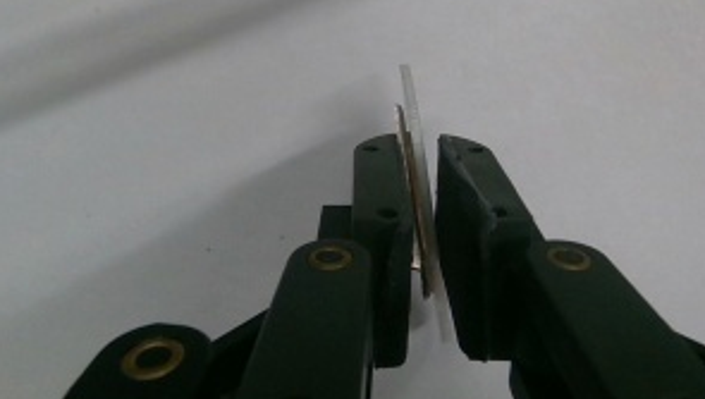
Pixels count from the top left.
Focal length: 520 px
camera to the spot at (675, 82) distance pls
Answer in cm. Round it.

~15 centimetres

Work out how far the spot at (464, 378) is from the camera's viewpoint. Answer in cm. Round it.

~12 centimetres

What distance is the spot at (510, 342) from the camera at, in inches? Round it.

~3 inches

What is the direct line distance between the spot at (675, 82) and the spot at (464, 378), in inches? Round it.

~4 inches

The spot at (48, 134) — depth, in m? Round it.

~0.11 metres

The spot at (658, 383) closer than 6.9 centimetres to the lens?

Yep

